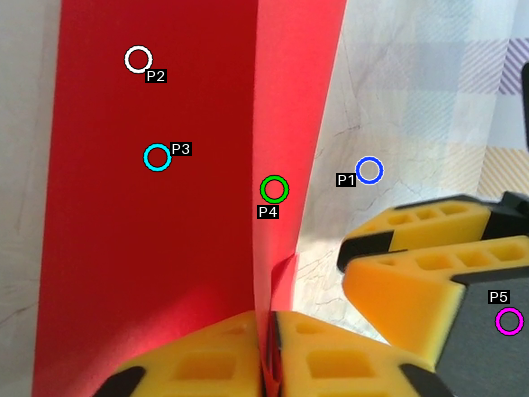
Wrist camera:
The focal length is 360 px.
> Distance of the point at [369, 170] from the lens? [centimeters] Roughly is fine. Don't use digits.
nineteen centimetres
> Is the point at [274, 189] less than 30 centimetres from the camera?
yep
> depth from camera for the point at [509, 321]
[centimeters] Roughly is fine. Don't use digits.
ten centimetres
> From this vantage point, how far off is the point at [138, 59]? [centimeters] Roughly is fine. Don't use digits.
seven centimetres
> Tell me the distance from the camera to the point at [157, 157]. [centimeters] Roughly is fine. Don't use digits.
eight centimetres
